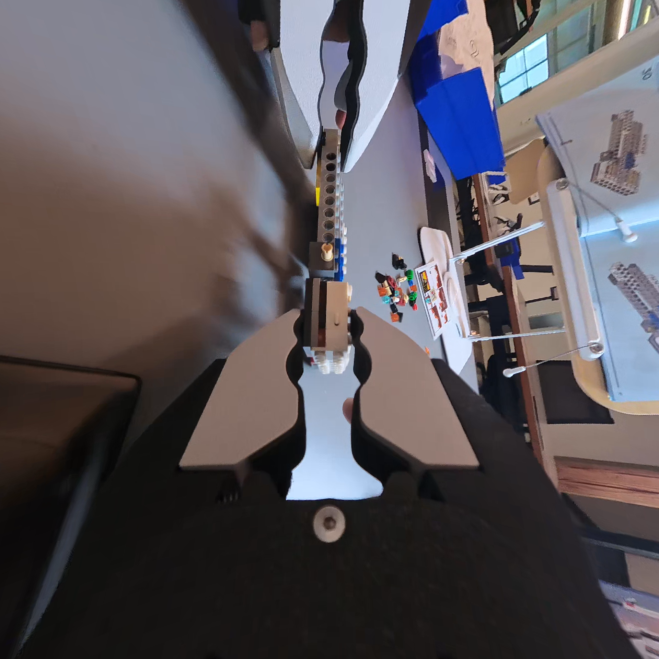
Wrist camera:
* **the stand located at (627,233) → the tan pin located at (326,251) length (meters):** 0.36
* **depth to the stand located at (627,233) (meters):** 0.29
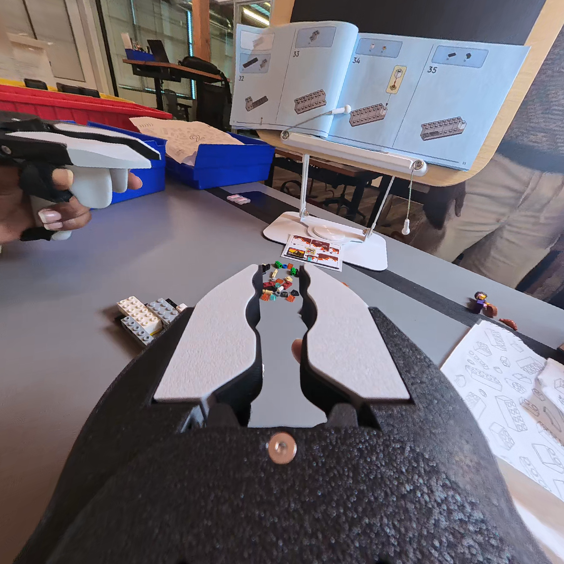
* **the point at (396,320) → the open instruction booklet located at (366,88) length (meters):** 0.31
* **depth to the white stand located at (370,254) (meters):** 0.43
